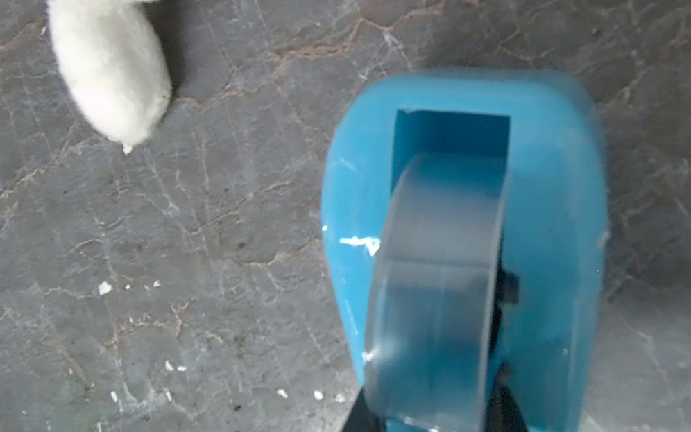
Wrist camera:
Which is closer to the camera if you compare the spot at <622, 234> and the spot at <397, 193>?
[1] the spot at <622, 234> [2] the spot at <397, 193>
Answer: 2
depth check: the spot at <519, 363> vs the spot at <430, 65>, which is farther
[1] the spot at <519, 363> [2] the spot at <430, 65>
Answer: 2
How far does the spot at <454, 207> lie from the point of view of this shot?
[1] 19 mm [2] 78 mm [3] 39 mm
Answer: 2
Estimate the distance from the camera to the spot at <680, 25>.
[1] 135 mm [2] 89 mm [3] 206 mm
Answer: 2
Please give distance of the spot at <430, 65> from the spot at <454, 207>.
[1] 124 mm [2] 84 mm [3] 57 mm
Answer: 3
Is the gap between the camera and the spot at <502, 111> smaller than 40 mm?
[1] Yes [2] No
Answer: 2
